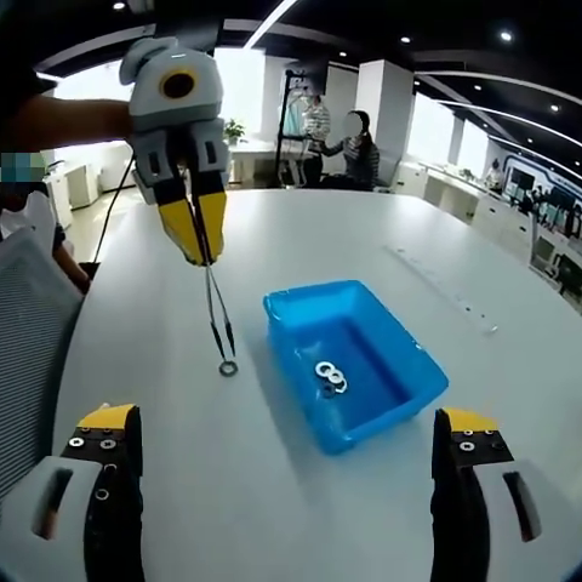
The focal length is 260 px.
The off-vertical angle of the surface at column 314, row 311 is 9°.
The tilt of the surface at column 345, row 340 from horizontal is 2°.
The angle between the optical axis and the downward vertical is 54°.
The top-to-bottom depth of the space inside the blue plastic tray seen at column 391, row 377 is 2.0 in.
